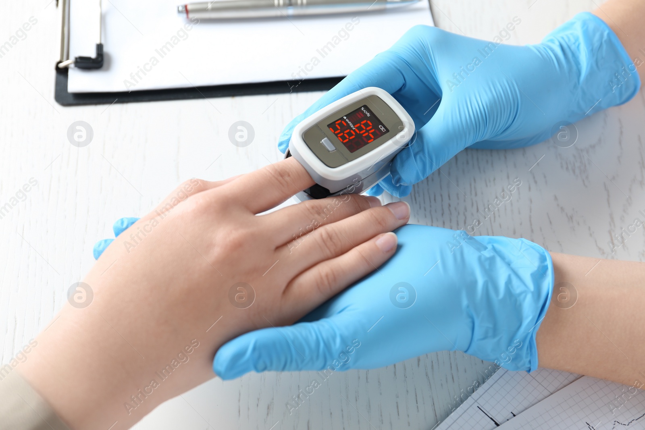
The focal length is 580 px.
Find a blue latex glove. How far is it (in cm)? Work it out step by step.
Location: (489, 90)
Opposite edges: (283, 131), (631, 64)
Size in the image = sqrt((631 - 283)^2 + (131 - 64)^2) = 354 px
Actual size ≈ 20.0 cm
Depth = focal length * actual size / size in the image = 580 * 20.0 / 354 = 32.8 cm
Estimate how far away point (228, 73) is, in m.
0.358
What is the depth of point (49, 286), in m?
0.303
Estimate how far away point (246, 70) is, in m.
0.359
